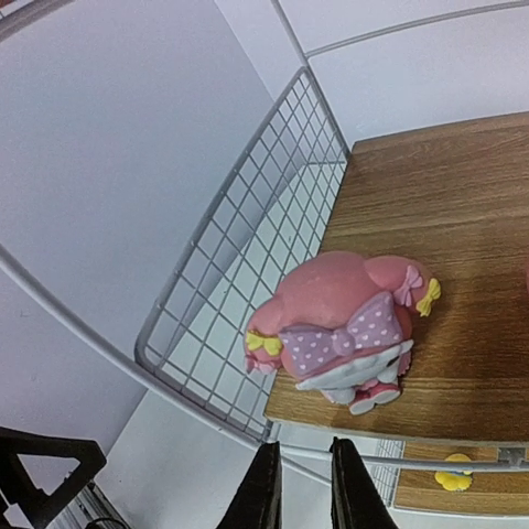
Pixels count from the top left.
To grasp the pink toy near (333,324), the gripper must open about 1.6 in.
Going straight from the bottom tier near (503,495) to the pink toy near (333,324) covers 11.5 in.
